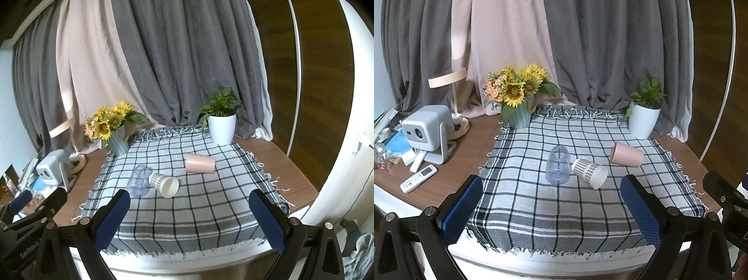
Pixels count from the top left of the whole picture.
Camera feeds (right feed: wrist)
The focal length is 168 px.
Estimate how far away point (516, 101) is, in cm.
58.7
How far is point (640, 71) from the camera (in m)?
0.669
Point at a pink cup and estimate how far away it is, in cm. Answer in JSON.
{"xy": [626, 154], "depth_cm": 50.0}
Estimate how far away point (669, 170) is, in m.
0.494
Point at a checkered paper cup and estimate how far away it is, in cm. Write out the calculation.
Location: (589, 173)
Endpoints: (586, 182), (592, 162)
Apparent size = √((592 - 586)² + (182 - 162)²) = 21 px
Physical size ≈ 5.9 cm
Distance = focal length × physical size / apparent size = 168 × 5.9 / 21 = 47.2 cm
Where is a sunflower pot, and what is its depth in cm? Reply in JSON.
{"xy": [518, 101], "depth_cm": 58.5}
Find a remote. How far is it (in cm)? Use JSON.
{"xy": [419, 179], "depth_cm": 41.0}
